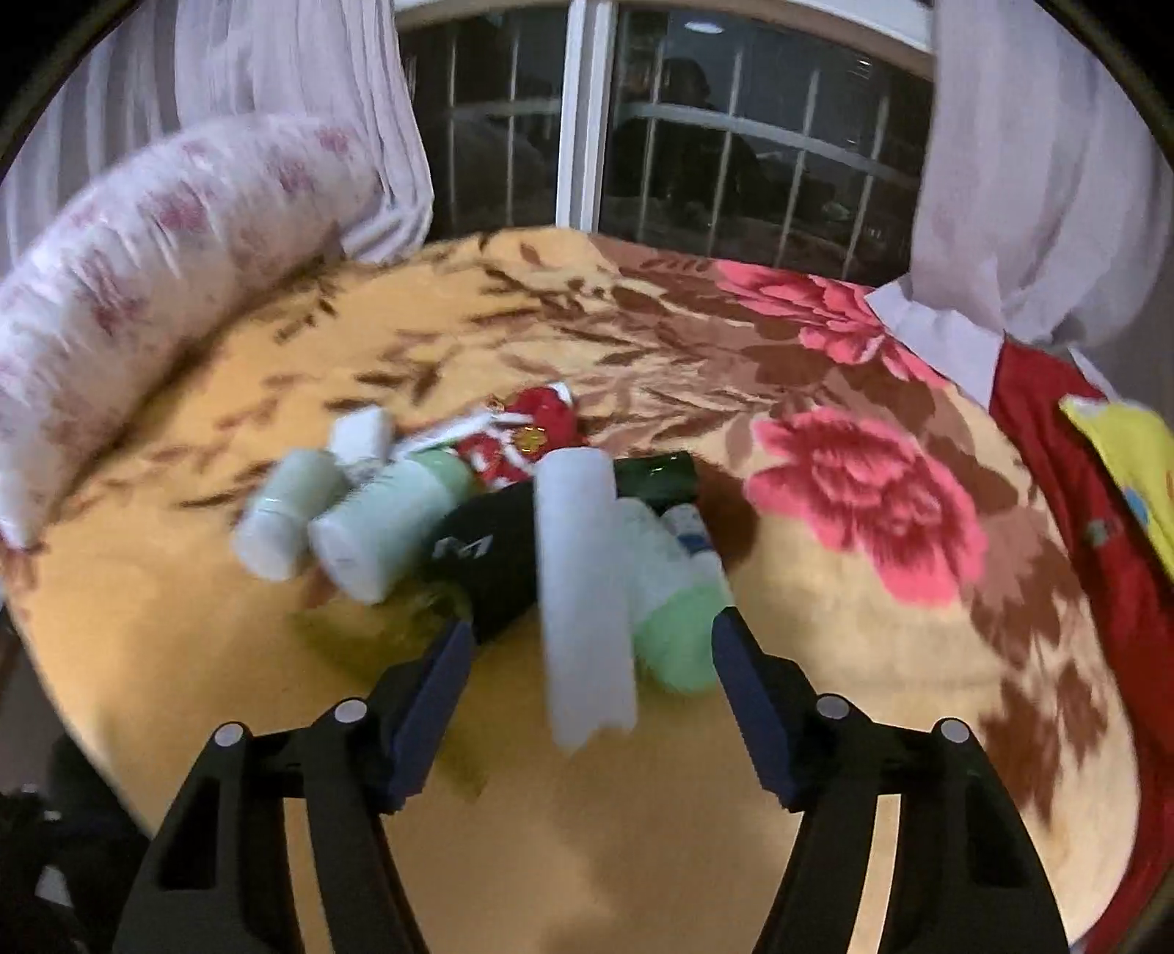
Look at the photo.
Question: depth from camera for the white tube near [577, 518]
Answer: 168 millimetres

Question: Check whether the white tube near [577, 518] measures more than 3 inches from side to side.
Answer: no

